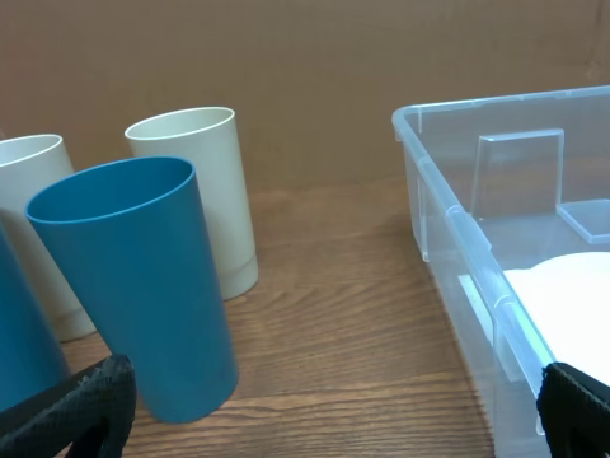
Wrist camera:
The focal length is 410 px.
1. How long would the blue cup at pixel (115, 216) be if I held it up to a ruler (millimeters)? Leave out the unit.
178
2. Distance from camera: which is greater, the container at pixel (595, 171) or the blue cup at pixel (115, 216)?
container
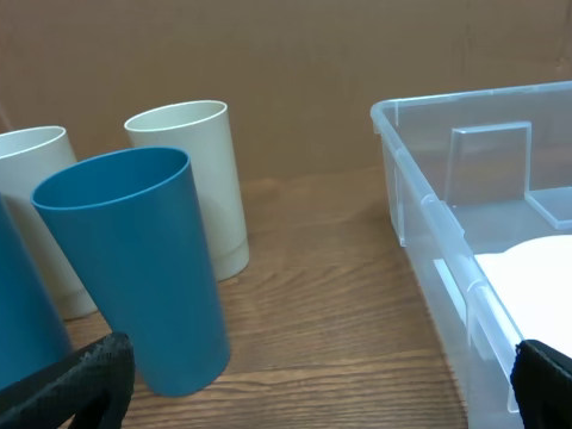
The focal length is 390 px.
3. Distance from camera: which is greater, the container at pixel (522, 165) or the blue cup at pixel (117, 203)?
container
